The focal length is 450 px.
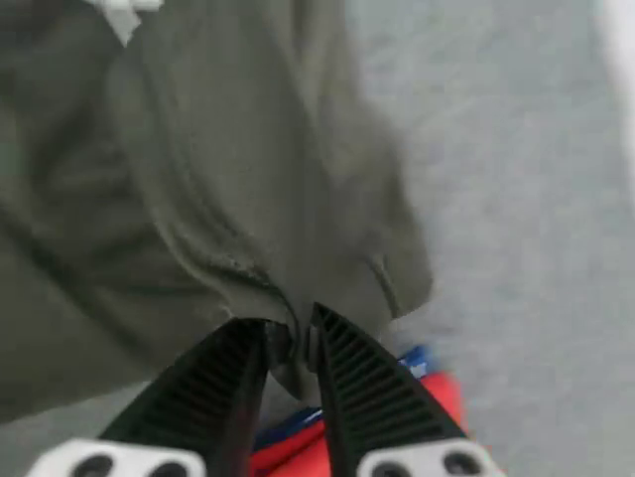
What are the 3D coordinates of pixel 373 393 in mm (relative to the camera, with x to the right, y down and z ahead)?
(13, 33, 94)

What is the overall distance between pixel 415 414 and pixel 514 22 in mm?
283

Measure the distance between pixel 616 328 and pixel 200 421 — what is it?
37.5 centimetres

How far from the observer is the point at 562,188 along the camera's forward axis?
1.048 feet

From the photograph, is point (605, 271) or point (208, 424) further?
point (605, 271)

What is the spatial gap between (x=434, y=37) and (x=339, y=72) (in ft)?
0.26

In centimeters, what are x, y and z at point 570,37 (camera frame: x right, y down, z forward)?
(17.5, -13.5, 30.7)

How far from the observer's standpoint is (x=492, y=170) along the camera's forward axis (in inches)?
12.00

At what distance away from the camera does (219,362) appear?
0.10 meters

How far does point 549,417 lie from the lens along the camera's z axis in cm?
36.6

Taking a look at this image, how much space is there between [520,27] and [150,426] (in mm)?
312

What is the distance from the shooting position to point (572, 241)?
32.9 cm

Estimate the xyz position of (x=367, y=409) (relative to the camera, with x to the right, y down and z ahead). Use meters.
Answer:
(0.011, 0.035, 0.089)

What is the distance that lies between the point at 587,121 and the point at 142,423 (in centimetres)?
35.1

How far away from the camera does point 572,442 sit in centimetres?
37.3

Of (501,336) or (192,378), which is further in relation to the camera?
(501,336)

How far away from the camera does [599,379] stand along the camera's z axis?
36.0cm

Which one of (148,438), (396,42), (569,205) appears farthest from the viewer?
(569,205)

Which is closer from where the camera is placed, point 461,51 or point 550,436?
point 461,51

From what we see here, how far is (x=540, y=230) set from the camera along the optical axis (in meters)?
0.32

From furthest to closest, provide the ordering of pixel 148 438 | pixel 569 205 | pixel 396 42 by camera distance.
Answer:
pixel 569 205 > pixel 396 42 > pixel 148 438

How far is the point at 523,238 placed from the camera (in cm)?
31.7

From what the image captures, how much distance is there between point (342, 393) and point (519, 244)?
264 mm
